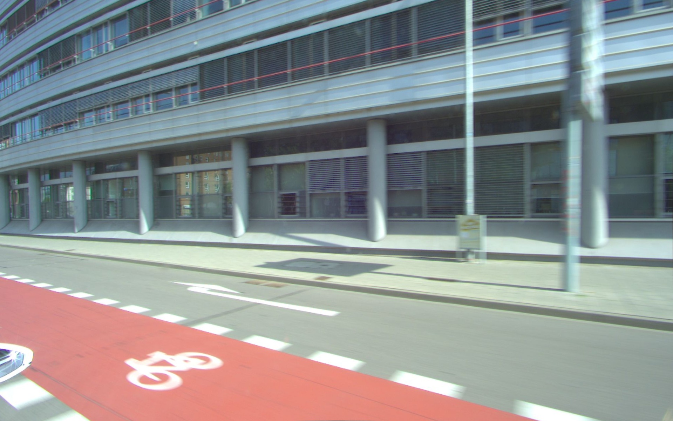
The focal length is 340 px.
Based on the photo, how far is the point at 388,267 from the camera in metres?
9.00

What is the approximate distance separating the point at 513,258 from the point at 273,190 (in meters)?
9.33

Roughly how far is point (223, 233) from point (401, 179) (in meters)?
7.79

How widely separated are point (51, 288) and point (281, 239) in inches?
277

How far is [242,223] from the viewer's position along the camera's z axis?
1410 cm

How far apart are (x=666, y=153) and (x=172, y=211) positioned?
733 inches

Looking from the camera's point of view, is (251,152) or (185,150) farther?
(185,150)

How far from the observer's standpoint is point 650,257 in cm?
833

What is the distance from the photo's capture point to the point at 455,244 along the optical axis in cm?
1043

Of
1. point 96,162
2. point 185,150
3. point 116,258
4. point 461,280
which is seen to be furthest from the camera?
point 96,162

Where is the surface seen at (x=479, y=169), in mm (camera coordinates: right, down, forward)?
(4513, -1444, 10875)

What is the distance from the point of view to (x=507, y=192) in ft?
34.5

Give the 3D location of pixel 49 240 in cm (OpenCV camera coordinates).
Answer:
(-1528, 122, 1832)

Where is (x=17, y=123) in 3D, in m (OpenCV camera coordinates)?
(-21.40, -6.00, 23.01)

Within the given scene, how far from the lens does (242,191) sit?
14.1 m

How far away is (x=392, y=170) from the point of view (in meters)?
12.1

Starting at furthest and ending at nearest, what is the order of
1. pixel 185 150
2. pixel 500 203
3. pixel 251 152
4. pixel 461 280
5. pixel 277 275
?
pixel 185 150 > pixel 251 152 > pixel 500 203 > pixel 277 275 > pixel 461 280

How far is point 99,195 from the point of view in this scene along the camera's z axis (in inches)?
804

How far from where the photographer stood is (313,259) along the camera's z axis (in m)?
10.6

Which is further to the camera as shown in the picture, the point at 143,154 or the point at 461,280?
the point at 143,154

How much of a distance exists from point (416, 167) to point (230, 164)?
8.10 meters

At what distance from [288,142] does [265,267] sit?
6.13 metres
